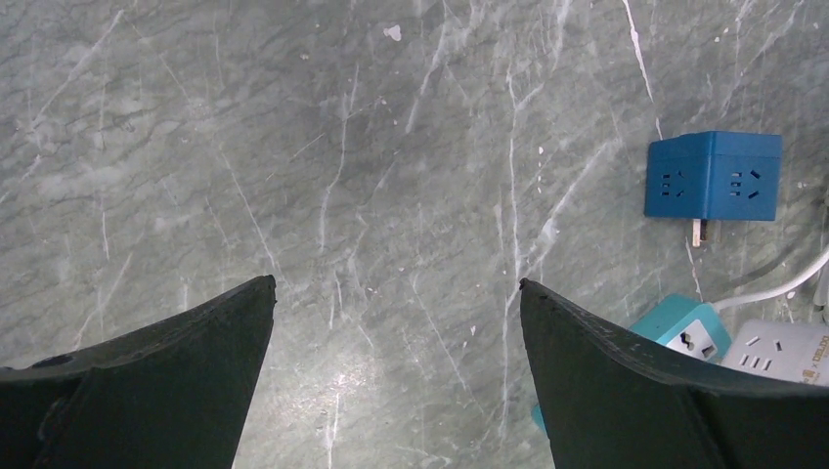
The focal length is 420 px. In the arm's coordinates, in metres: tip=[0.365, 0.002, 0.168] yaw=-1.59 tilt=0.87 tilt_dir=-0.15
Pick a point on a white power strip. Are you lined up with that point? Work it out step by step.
White power strip: at (778, 351)
Going straight down, the gripper lands at: (372, 254)
Gap right in the image: about 0.235 m
Gap up in the image: about -0.051 m
Image right, in the arm's axes = (cos(yaw), sin(yaw)) = (cos(-1.59), sin(-1.59)) = (-0.019, -1.000)
Image up, in the arm's axes = (-sin(yaw), cos(yaw)) = (1.000, -0.019)
Move = gap right * image right + gap up * image up = 0.235 * (-0.019, -1.000) + (-0.051) * (1.000, -0.019) = (-0.055, -0.234) m
Goal = tip + move = (0.365, 0.002) + (-0.055, -0.234) = (0.310, -0.232) m
Distance to move = sqrt((-0.055)^2 + (-0.234)^2) = 0.240 m
Lined up (within 0.02 m)? 0.240 >= 0.02, so no
